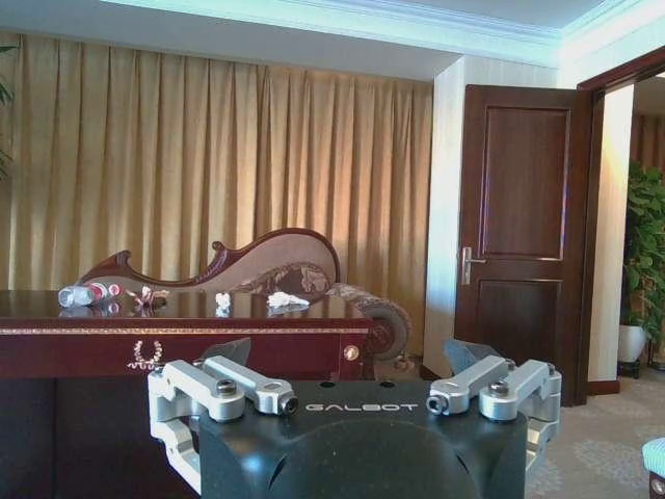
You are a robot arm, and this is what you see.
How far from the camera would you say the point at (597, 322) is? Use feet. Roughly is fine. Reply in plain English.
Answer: Around 9 ft.
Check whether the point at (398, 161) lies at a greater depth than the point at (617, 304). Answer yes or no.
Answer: Yes
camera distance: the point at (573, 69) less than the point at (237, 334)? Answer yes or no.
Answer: No
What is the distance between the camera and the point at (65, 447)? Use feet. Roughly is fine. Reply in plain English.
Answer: 4 ft, roughly.
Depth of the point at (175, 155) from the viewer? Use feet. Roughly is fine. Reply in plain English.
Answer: Close to 10 ft.
